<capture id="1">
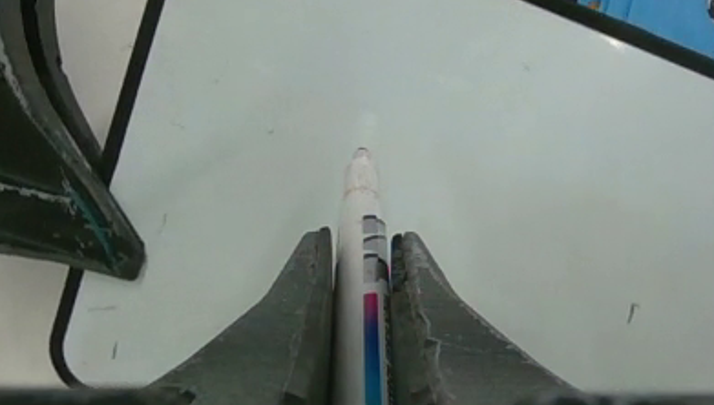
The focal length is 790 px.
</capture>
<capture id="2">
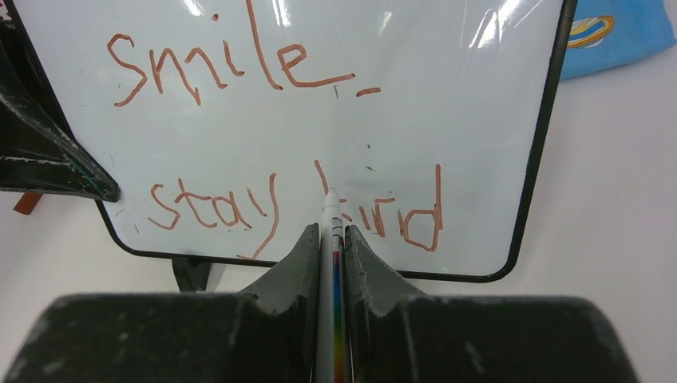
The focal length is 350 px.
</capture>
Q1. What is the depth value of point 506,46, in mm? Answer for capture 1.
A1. 242mm

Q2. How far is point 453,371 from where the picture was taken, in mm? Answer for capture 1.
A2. 83mm

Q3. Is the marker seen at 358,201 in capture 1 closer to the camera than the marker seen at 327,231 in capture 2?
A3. no

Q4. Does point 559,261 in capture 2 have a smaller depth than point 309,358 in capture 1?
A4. no

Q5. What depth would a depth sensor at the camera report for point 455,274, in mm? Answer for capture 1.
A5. 269mm

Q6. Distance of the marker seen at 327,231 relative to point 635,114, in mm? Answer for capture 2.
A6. 324mm

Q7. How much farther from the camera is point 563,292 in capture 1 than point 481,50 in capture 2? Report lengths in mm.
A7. 105mm

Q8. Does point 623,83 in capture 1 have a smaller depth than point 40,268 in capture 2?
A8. yes

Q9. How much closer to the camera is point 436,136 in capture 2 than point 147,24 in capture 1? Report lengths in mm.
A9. 84mm

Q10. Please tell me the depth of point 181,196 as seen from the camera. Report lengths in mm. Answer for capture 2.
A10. 239mm

